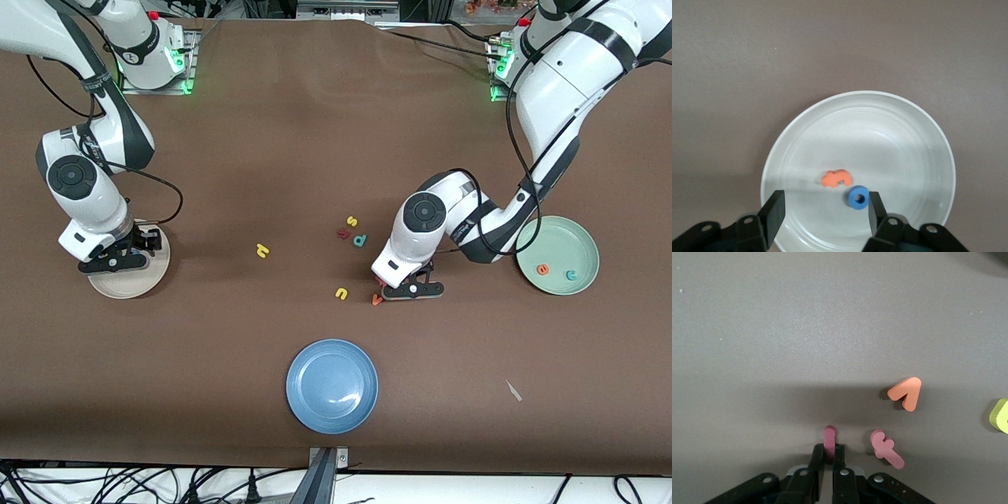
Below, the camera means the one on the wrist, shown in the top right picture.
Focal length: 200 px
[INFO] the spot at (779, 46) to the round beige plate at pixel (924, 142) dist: 17.9 cm
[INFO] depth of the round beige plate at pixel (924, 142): 21.7 cm
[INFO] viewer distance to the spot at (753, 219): 11.3 cm
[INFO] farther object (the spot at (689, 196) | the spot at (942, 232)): the spot at (689, 196)
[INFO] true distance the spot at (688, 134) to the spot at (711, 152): 2.7 cm
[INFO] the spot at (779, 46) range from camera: 20.0 cm
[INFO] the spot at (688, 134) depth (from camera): 19.7 cm
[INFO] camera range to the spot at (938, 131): 20.7 cm
